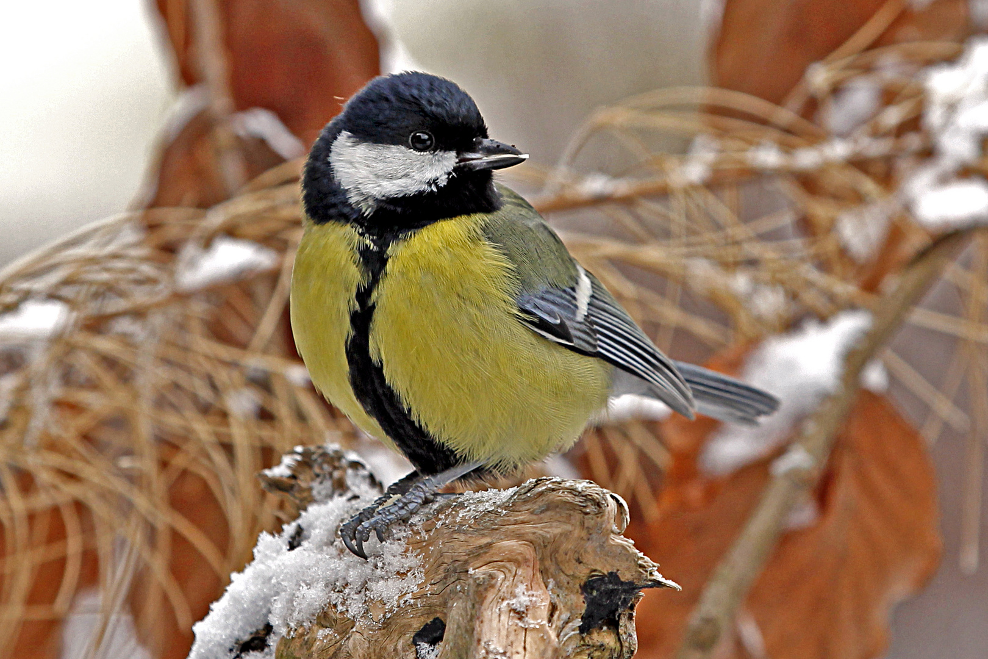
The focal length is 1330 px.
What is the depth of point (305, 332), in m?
0.232
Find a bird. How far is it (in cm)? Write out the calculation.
Position in the image: (460, 304)
Endpoints: (317, 138), (574, 439)
Size in pixels = √((574 − 317)² + (439 − 138)²) = 396 px
Physical size ≈ 7.0 cm
Depth = focal length × physical size / size in pixels = 1330 × 7.0 / 396 = 23.5 cm
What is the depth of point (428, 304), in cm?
22.5
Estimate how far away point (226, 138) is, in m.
0.294
